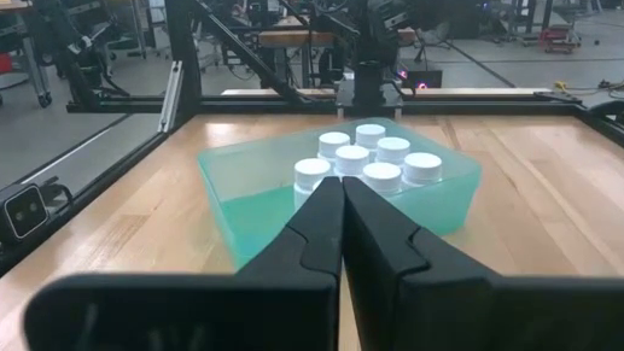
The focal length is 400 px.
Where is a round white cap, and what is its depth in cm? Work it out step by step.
Location: (314, 168)
Opposite edges: (295, 174), (328, 174)
Apparent span = 328 - 295 = 33 px
True span ≈ 3.3 cm
Distance = focal length · true span / apparent span = 400 · 3.3 / 33 = 40.0 cm
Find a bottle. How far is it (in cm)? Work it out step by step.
Location: (420, 163)
Opposite edges: (403, 171), (441, 171)
Apparent span = 441 - 403 = 38 px
True span ≈ 3.5 cm
Distance = focal length · true span / apparent span = 400 · 3.5 / 38 = 36.8 cm
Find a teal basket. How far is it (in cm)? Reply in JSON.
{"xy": [246, 169], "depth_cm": 47.5}
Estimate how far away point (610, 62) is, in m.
4.10
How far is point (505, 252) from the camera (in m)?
0.37
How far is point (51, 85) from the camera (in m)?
4.23
